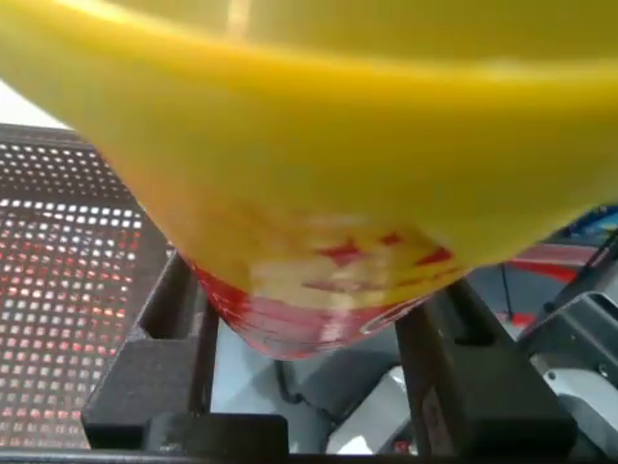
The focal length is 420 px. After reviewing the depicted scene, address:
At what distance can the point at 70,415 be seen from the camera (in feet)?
1.098

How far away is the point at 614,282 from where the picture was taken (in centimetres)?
47.9

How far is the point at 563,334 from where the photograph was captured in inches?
19.46

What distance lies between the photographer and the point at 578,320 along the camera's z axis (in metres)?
0.486

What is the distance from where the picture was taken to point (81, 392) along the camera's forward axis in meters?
0.341

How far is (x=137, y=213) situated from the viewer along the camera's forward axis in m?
0.403

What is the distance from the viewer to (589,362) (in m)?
0.471
